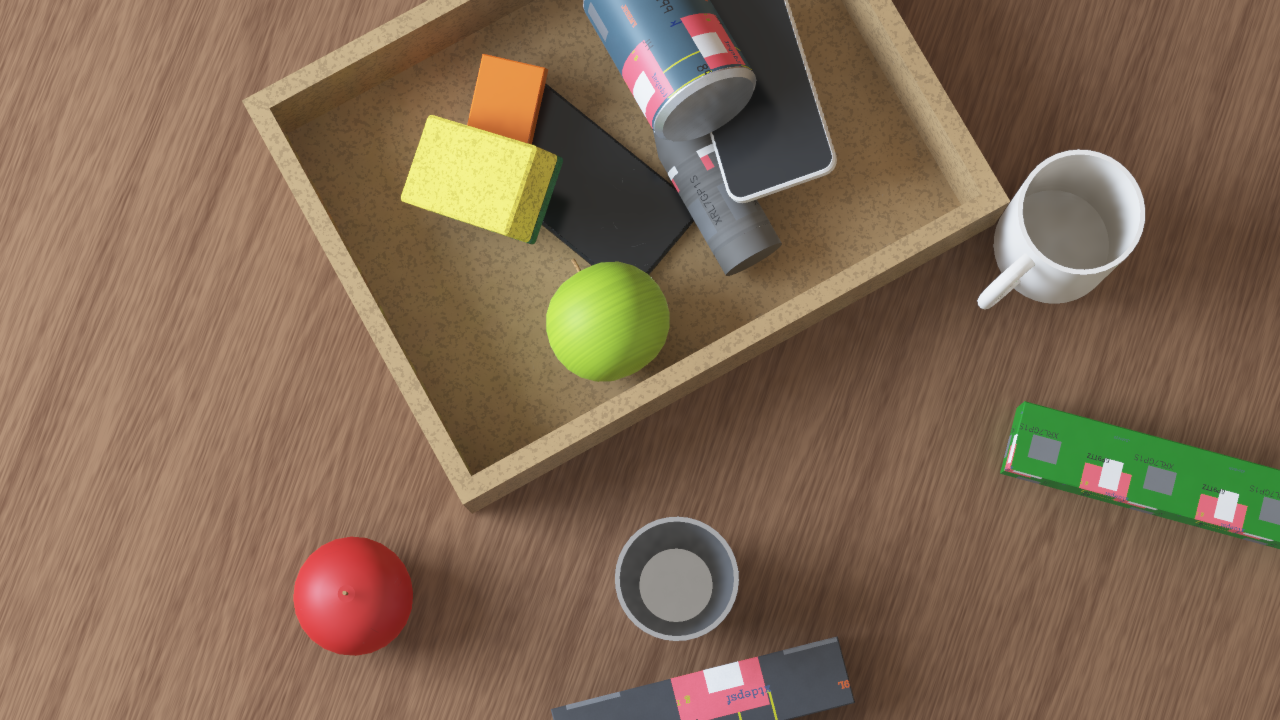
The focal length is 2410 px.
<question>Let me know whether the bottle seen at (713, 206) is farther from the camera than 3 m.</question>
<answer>Nope</answer>
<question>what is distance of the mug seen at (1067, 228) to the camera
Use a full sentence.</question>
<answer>The camera depth at the mug seen at (1067, 228) is 1.61 m.</answer>
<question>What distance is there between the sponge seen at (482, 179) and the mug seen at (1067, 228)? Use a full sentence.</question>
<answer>The distance from the sponge seen at (482, 179) to the mug seen at (1067, 228) is 0.40 m.</answer>
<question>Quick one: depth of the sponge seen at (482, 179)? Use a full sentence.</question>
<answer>The sponge seen at (482, 179) appears at a camera distance of 1.54 m.</answer>
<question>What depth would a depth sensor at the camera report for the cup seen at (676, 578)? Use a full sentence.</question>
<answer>Along the camera's viewing axis, the cup seen at (676, 578) is 1.58 m out.</answer>
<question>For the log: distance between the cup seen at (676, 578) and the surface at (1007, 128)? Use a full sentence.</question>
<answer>As the crow flies, the cup seen at (676, 578) to the surface at (1007, 128) is 0.38 m.</answer>
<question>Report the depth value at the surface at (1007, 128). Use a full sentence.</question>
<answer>The distance between the lens and the surface at (1007, 128) is 1.63 m.</answer>
